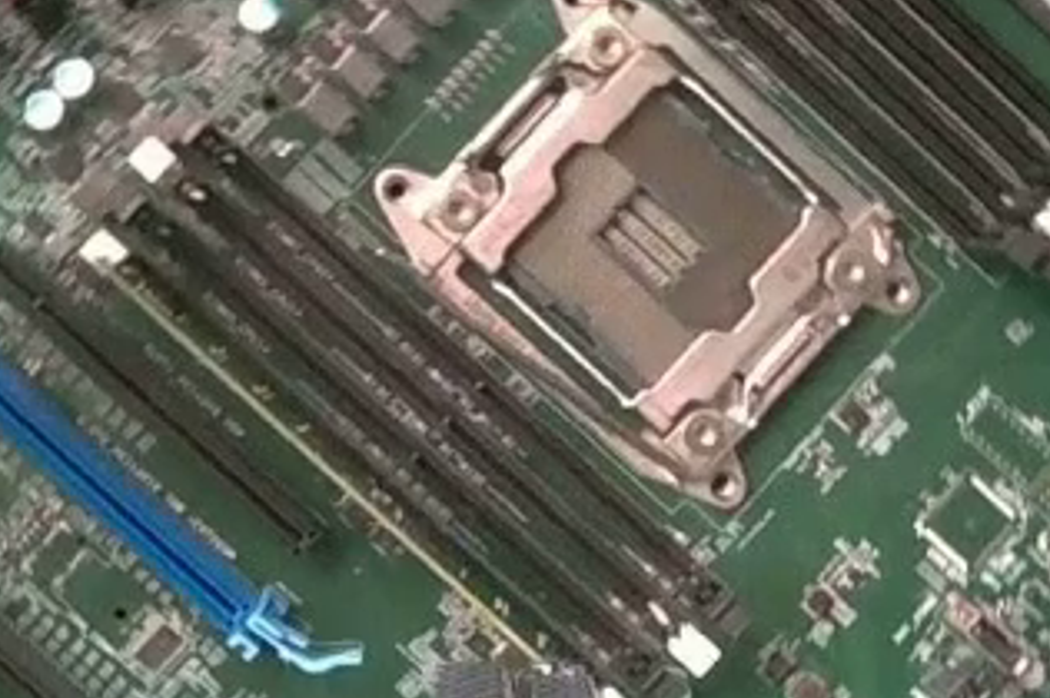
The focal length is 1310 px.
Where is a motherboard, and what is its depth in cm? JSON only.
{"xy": [453, 211], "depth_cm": 27.4}
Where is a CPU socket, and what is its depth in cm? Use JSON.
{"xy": [636, 231], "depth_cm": 27.8}
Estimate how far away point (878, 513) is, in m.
0.281
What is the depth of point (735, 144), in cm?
27.8
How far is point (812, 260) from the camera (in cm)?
27.4
